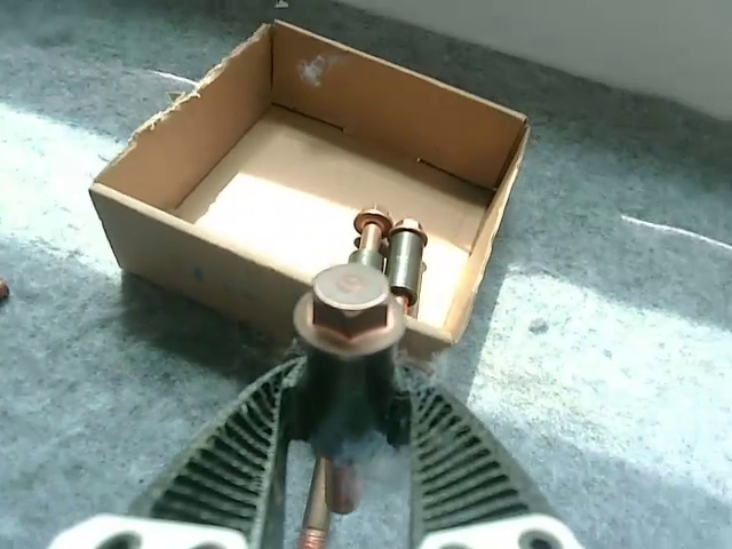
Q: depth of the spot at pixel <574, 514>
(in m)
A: It's roughly 0.212 m from the lens.
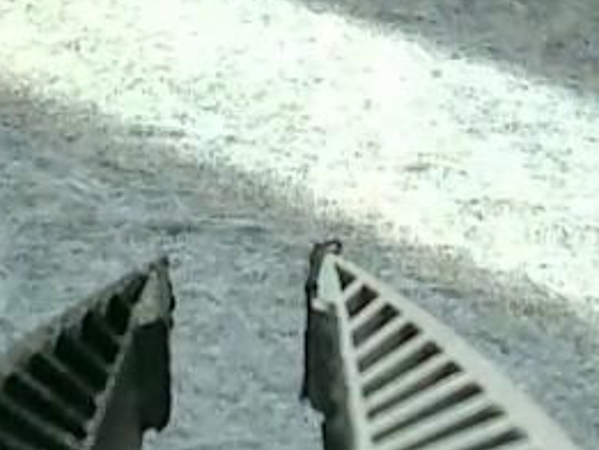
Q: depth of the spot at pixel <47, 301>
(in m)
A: It's roughly 0.211 m from the lens.
